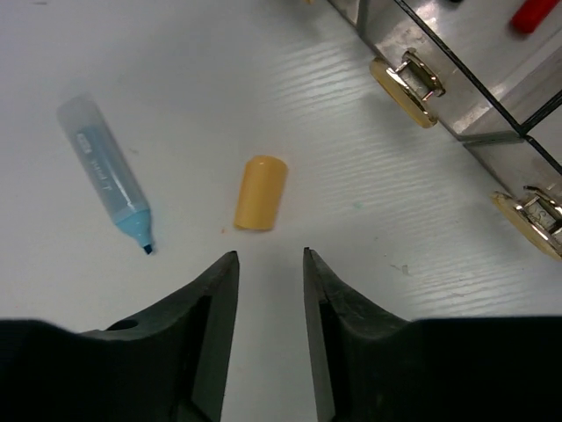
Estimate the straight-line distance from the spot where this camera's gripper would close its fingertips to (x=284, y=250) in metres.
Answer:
0.06

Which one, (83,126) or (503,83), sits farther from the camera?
(83,126)

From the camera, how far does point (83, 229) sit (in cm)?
23.2

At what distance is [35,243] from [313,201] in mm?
196

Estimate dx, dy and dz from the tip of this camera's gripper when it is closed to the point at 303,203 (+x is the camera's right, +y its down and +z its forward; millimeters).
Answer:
(17, -25, 56)

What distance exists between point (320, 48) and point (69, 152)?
6.78 inches

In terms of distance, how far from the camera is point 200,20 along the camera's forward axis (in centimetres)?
20.0

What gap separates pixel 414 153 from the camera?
19.1 centimetres

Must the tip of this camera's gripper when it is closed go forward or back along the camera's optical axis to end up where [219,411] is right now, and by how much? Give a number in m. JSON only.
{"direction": "back", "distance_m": 0.046}

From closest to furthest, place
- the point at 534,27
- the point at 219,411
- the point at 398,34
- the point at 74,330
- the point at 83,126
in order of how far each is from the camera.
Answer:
the point at 219,411
the point at 398,34
the point at 534,27
the point at 83,126
the point at 74,330

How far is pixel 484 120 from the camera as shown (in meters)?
0.14

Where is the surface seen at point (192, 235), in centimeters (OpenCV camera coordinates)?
(-5.7, 1.4, 22.0)

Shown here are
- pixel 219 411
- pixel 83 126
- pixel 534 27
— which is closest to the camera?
pixel 219 411

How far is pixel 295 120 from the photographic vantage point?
7.85 inches

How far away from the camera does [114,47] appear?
210 mm

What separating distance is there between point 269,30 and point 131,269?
6.79 inches

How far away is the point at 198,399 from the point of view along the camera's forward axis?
0.08 metres

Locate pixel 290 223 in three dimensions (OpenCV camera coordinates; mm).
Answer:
(5, 6, 208)

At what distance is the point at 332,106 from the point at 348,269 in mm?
94

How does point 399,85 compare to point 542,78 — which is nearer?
point 399,85

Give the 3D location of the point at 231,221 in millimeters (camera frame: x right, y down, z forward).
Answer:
(-31, 5, 214)

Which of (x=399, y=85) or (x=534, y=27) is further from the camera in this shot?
(x=534, y=27)

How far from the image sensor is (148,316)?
0.266 ft

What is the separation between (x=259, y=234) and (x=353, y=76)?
105mm

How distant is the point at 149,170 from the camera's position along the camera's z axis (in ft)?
0.72

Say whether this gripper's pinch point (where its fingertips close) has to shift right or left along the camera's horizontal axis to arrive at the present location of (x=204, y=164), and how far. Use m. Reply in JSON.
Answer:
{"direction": "left", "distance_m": 0.043}

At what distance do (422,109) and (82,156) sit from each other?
0.19 metres
